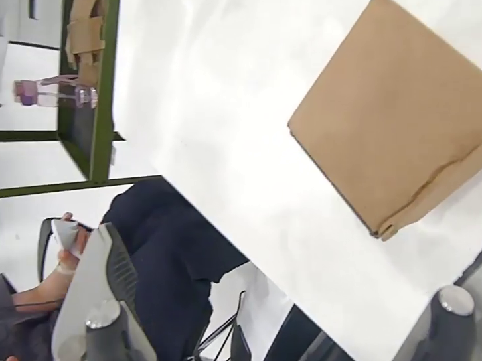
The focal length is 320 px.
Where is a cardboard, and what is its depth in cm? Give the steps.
Location: (399, 119)
Endpoints: (321, 170), (462, 55)
Span in pixels = √((462 - 321)² + (170 - 55)²) = 182 px
Real span ≈ 8.3 cm
Distance = focal length · real span / span in pixels = 320 · 8.3 / 182 = 14.6 cm
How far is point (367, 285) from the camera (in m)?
0.265
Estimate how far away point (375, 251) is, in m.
0.254
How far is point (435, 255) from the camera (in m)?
0.222
